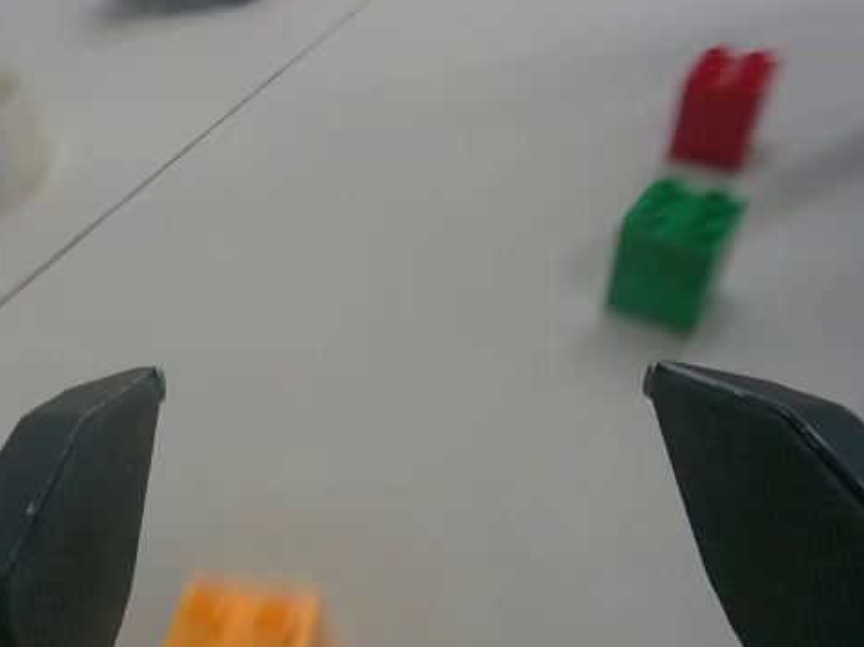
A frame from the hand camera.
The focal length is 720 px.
the small green studded plastic cube near x=677, y=234 width (real) (centimeters): 3.2
Euclidean the red cube near x=730, y=82–the small green studded plastic cube near x=677, y=234 (centimeters): 10.9
the red cube near x=730, y=82 real width (centimeters): 3.0
